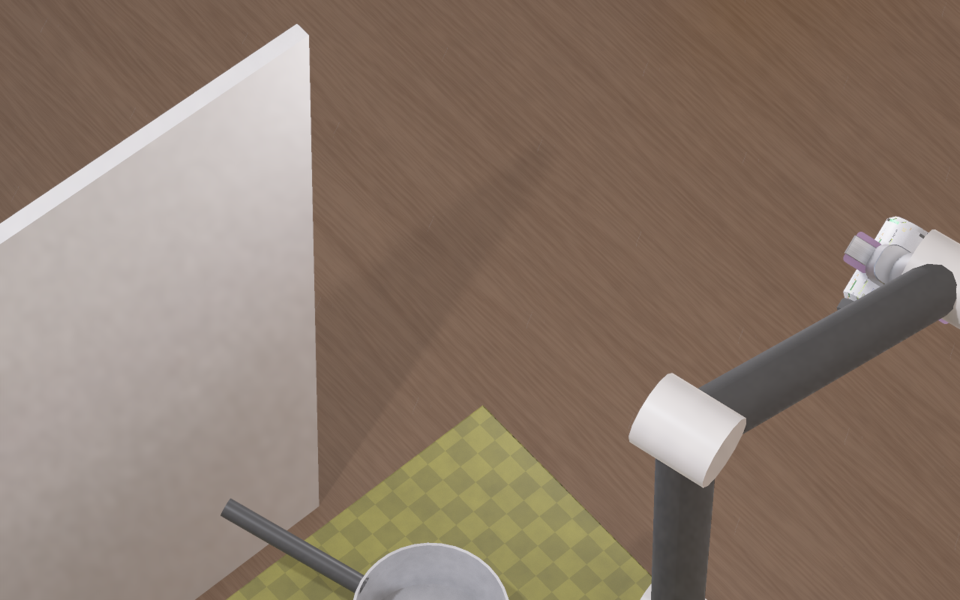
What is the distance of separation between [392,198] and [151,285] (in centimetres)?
111.7

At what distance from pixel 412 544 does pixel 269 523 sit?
15.5 cm

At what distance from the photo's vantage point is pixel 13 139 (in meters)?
4.43

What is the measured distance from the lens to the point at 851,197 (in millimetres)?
4431

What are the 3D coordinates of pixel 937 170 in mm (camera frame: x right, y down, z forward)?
(695, -196, 4462)

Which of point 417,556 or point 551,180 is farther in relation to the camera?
point 551,180

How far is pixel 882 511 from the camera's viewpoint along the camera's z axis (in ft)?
13.65

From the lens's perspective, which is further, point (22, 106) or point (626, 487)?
point (22, 106)

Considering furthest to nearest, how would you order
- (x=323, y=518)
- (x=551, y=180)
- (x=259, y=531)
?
(x=551, y=180), (x=323, y=518), (x=259, y=531)

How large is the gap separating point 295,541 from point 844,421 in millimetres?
1302

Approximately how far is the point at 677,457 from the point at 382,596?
74.0cm

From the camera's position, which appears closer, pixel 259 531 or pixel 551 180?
pixel 259 531

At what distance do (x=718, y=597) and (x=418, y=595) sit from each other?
0.93m

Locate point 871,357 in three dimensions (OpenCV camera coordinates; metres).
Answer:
(0.368, 0.054, 2.759)

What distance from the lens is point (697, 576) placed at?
2.90 meters

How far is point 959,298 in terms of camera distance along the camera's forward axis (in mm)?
2835

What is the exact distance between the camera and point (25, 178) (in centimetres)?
439.4

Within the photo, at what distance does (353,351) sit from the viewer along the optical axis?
4.26 m

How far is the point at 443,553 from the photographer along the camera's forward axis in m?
3.19

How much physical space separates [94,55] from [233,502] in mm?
1514

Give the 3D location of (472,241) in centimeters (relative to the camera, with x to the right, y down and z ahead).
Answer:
(-1.2, -8.7, 436.6)

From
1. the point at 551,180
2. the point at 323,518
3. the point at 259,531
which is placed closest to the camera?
the point at 259,531

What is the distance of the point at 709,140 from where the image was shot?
4474 mm
